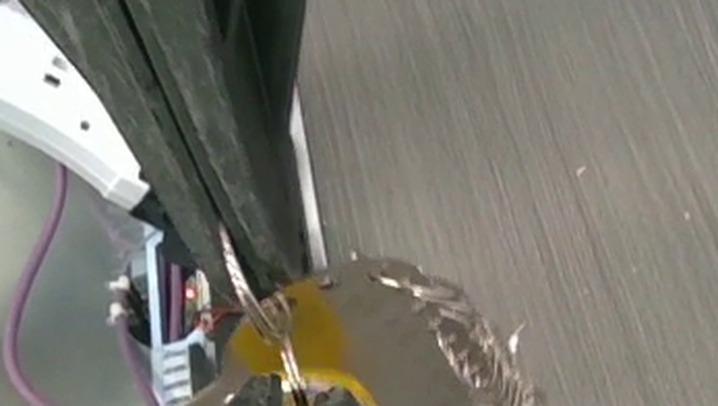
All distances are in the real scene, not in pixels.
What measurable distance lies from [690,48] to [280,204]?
50.2 centimetres

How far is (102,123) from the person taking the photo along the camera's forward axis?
0.45 meters

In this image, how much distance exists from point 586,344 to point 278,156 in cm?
39.0

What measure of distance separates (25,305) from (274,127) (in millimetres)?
526

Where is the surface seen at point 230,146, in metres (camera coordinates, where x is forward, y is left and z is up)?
(0.141, 0.020, 0.009)

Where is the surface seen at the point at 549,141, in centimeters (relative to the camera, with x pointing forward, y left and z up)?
(58.6, -12.1, 3.8)

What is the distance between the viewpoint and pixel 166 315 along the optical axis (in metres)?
0.59

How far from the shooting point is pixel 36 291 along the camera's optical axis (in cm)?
63.6

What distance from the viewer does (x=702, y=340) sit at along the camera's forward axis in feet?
1.63

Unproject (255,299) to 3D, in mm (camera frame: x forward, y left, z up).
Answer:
(150, 18, -16)

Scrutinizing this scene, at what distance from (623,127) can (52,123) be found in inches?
13.56

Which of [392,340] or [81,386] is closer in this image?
[392,340]

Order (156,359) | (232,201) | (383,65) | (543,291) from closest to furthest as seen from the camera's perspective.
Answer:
1. (232,201)
2. (543,291)
3. (156,359)
4. (383,65)

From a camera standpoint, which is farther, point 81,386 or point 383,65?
point 383,65

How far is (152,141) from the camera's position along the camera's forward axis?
0.14m

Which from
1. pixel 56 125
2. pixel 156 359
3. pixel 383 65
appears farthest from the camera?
pixel 383 65

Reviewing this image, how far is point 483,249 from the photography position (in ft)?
1.84

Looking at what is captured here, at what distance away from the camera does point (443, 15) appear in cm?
66.1

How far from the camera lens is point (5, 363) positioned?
598 millimetres

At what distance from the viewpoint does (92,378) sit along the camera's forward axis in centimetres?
58.6

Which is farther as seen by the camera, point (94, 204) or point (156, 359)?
point (94, 204)

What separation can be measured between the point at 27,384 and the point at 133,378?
0.08 m

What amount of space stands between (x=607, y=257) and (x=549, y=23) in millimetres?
183
